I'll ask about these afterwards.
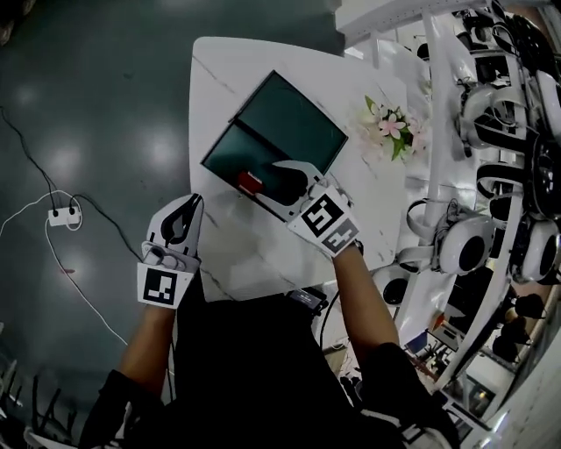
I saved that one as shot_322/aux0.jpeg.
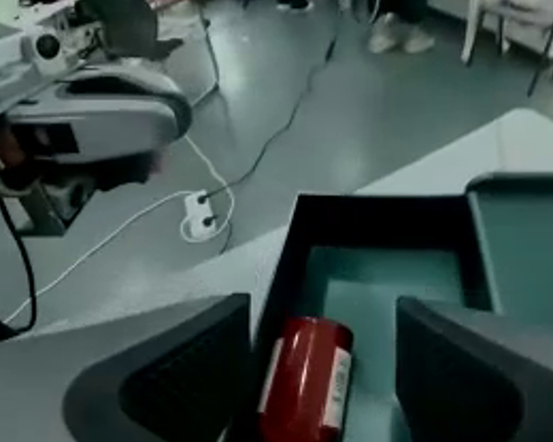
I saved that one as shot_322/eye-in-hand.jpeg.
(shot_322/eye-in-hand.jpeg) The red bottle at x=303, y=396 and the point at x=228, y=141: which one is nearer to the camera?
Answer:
red bottle at x=303, y=396
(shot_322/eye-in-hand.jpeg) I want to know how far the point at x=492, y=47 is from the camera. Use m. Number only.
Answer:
1.74
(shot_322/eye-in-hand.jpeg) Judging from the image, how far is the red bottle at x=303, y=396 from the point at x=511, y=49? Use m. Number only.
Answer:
2.55
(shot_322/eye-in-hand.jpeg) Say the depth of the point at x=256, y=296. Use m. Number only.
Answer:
0.27
